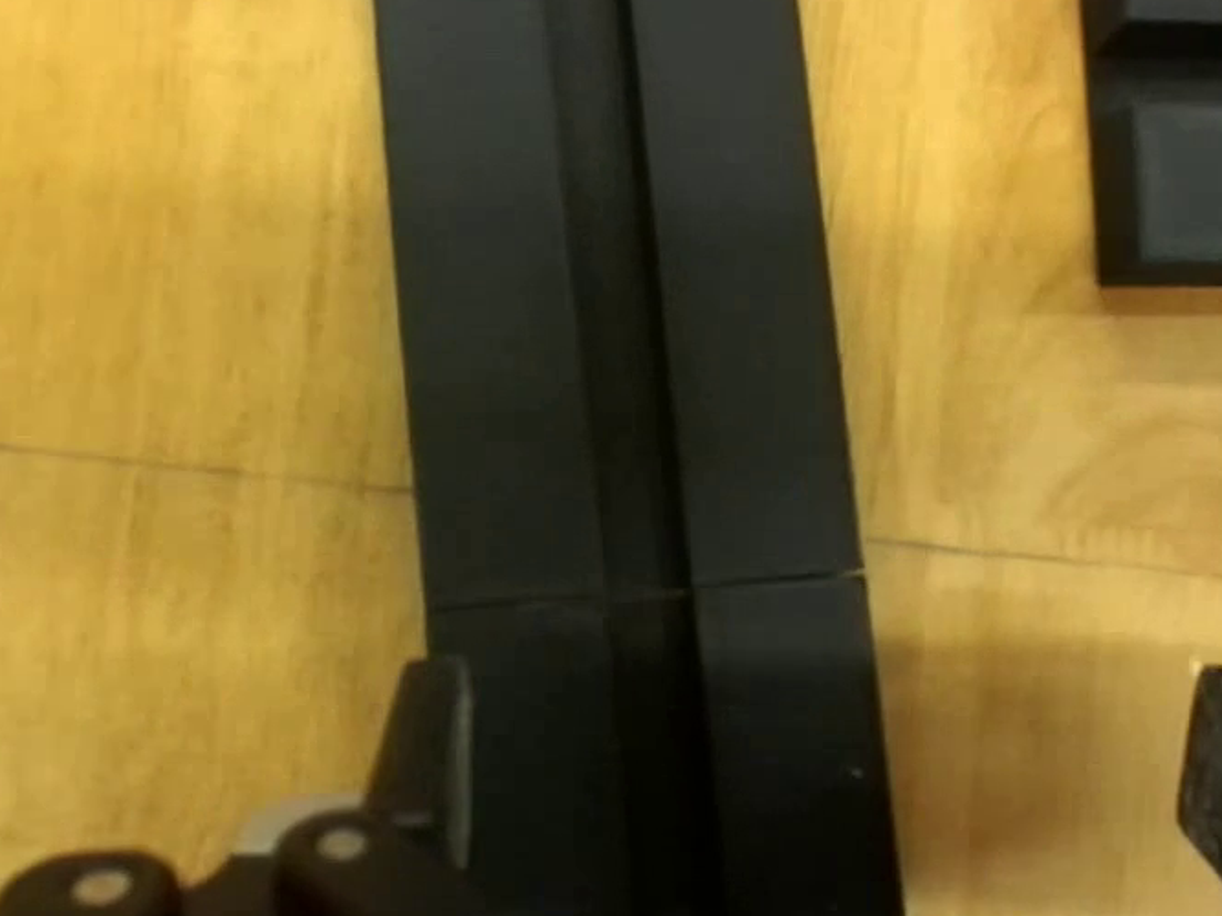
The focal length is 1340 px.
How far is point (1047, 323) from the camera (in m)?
0.22
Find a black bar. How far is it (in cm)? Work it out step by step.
Location: (715, 22)
Edges: (655, 223), (819, 204)
Span in pixels = sqrt((819 - 655)^2 + (223 - 204)^2) = 165 px
Actual span ≈ 2.6 cm
Depth = focal length * actual span / span in pixels = 1340 * 2.6 / 165 = 21.1 cm
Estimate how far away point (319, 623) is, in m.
0.20
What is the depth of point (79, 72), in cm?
20.4
